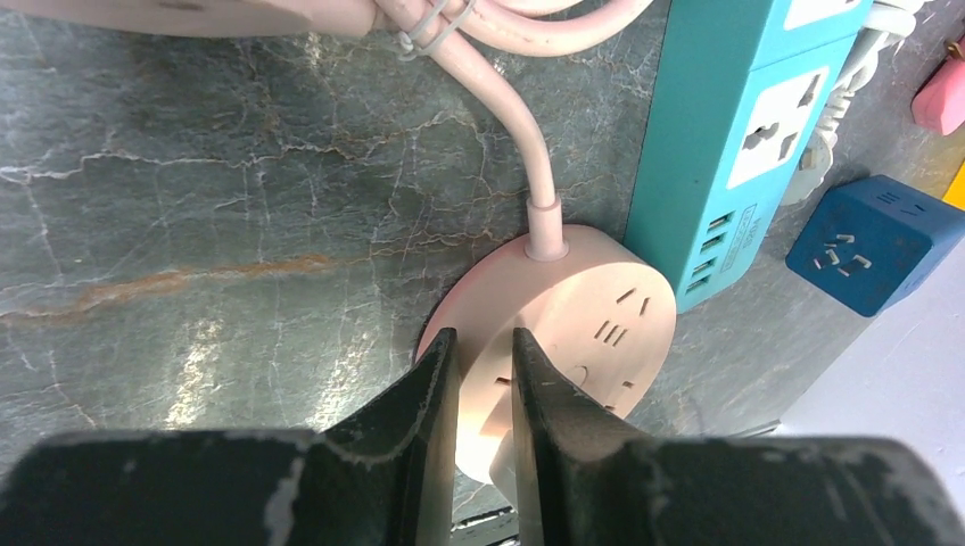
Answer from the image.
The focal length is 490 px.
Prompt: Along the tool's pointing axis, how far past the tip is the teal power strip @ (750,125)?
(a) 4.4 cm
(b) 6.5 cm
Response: (a) 4.4 cm

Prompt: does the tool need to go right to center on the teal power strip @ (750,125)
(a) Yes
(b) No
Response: (a) Yes

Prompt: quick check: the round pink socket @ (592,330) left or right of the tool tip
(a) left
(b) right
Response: (b) right

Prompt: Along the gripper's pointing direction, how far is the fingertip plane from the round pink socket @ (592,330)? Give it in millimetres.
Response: 9 mm

